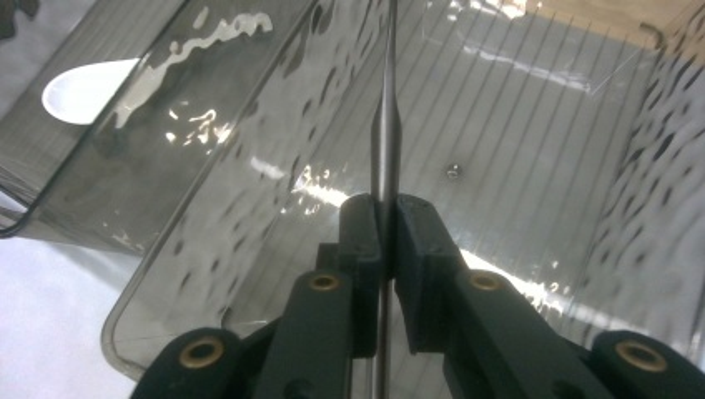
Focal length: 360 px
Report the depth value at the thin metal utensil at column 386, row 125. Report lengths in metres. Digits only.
0.090

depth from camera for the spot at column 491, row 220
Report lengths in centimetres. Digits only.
18.3

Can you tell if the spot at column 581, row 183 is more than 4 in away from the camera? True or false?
true

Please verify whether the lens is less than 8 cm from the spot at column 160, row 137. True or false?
false

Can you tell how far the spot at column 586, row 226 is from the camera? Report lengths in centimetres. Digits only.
17.7

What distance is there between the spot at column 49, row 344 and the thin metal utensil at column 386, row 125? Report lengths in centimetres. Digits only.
22.2

